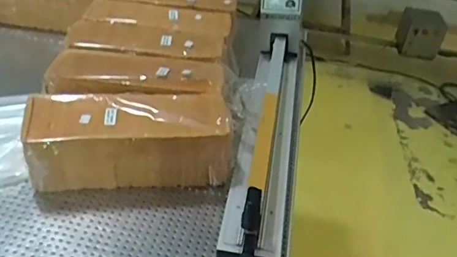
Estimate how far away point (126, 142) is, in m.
0.814
